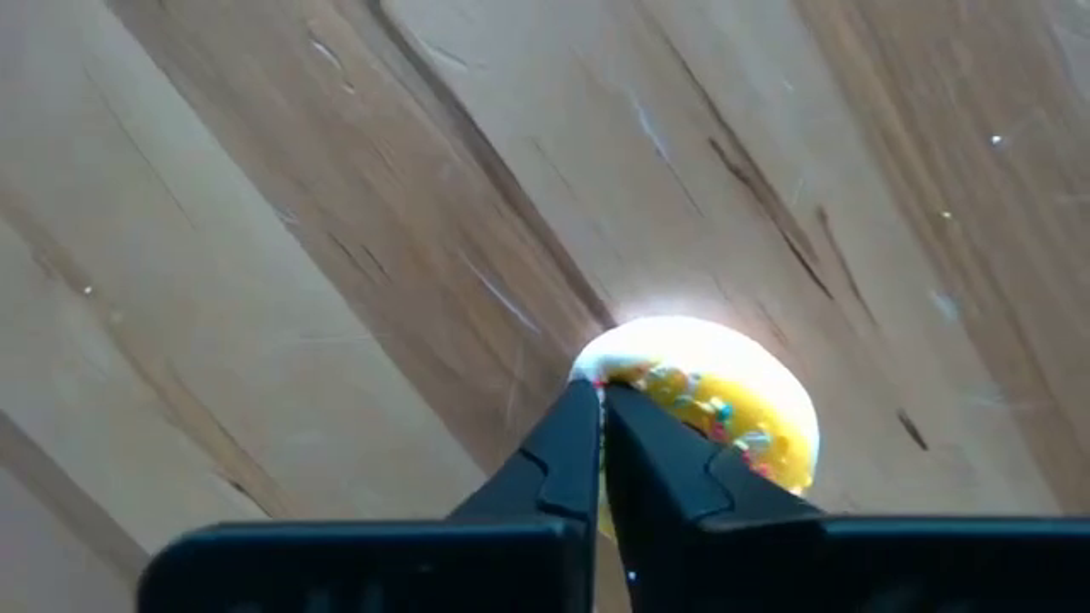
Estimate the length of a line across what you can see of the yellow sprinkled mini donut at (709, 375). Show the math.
True size ≈ 4.2 cm
Opposite edges: (608, 331), (818, 440)
Size in the image = √((818 − 608)² + (440 − 331)²) = 237 px
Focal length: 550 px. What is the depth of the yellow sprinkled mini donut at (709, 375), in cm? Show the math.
Distance = focal length × true size / size in the image = 550 × 4.2 / 237 = 9.7 cm
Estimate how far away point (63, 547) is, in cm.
13.6
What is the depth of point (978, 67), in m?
0.09
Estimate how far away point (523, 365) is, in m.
0.11
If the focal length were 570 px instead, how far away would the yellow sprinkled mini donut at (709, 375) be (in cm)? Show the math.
Distance = focal length × true size / size in the image = 570 × 4.2 / 237 = 10.1 cm
